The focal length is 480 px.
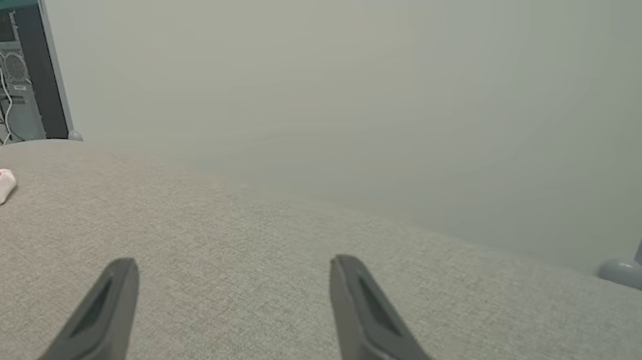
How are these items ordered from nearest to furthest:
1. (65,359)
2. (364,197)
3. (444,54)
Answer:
(65,359) < (444,54) < (364,197)

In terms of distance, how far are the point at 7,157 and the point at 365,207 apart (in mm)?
442

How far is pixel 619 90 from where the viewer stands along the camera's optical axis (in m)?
0.49

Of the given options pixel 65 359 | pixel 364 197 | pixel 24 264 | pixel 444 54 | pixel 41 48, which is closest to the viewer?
pixel 65 359

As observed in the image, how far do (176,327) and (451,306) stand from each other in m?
0.13

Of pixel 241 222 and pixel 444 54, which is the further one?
pixel 444 54

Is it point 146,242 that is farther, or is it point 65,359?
point 146,242

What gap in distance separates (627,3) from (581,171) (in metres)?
0.15

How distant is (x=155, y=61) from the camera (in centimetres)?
76.3

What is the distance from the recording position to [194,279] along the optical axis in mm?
243

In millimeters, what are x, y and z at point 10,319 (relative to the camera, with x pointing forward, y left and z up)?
(203, 149, -67)

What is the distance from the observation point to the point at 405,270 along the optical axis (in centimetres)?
27.0

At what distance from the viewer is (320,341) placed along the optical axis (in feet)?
0.67

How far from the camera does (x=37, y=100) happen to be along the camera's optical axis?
4.985 ft

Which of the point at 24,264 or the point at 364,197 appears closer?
the point at 24,264

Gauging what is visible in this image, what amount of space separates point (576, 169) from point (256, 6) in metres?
0.42

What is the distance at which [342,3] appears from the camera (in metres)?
0.59

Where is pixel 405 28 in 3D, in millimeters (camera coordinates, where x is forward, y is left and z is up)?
(565, -88, 164)

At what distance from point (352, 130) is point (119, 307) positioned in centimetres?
56.7

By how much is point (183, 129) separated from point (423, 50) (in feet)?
1.34

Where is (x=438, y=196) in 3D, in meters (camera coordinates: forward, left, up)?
(0.610, -0.137, -0.021)

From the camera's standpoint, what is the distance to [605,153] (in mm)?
514

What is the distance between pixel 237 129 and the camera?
28.67 inches
